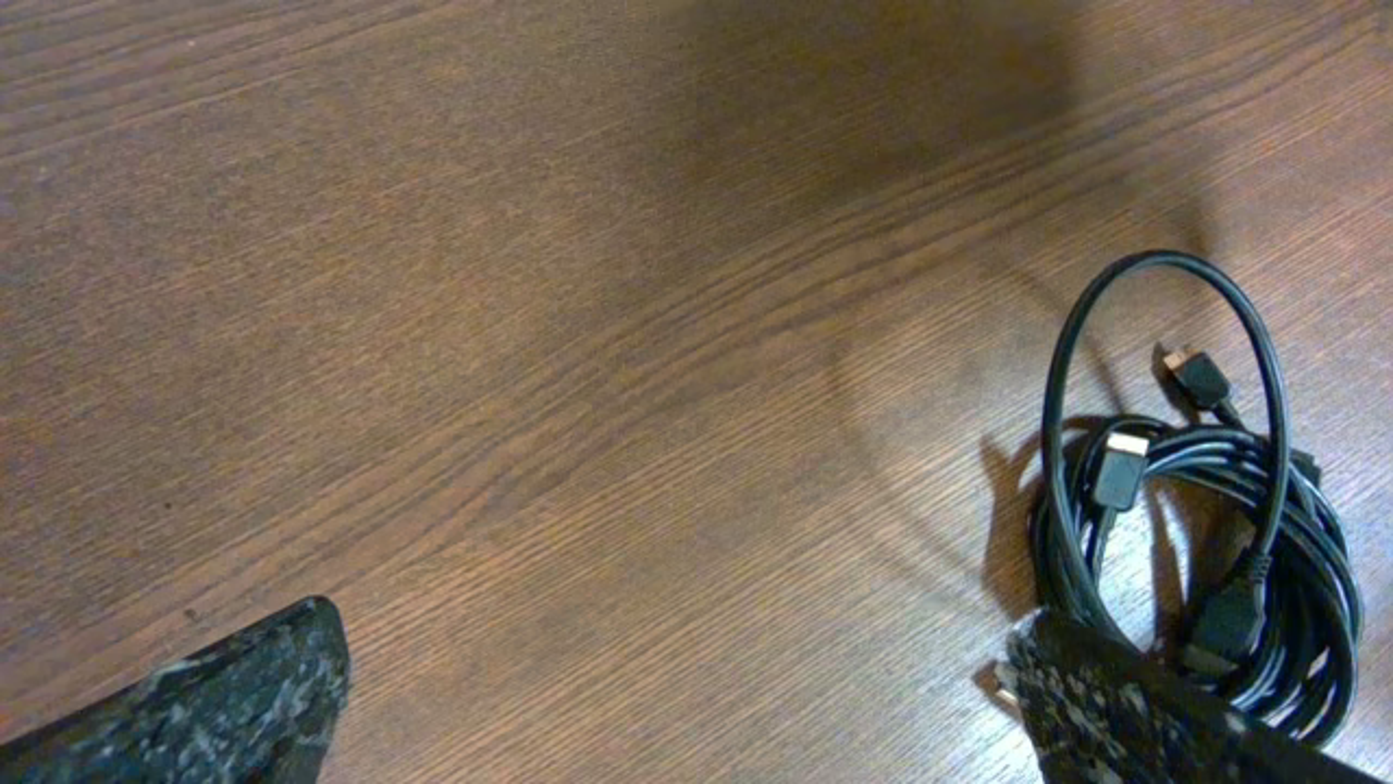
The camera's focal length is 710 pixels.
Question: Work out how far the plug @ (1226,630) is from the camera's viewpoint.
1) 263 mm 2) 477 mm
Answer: 1

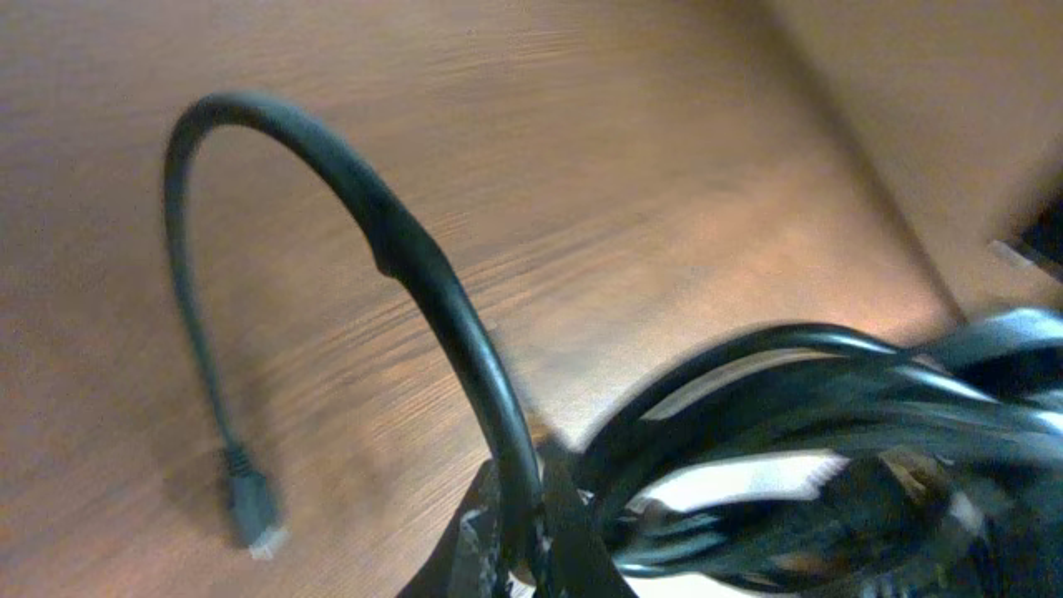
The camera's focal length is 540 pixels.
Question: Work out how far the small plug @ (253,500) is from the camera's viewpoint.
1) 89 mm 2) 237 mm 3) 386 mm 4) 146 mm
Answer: 2

